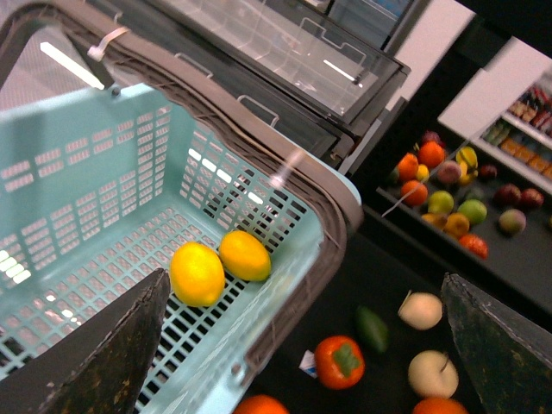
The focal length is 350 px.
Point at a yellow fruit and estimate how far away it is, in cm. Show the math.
Pixel: (244, 256)
Endpoints: (230, 272), (259, 242)
Apparent size = √((259 - 230)² + (272 - 242)²) = 42 px
Physical size ≈ 5.8 cm
Depth = focal length · physical size / apparent size = 350 · 5.8 / 42 = 48.3 cm
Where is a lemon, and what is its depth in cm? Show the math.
Pixel: (196, 272)
Endpoints: (197, 242), (197, 306)
Apparent size = 306 - 242 = 64 px
Physical size ≈ 8.1 cm
Depth = focal length · physical size / apparent size = 350 · 8.1 / 64 = 44.3 cm
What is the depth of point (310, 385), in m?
0.585
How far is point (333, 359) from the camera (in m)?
0.591
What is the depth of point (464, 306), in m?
0.091
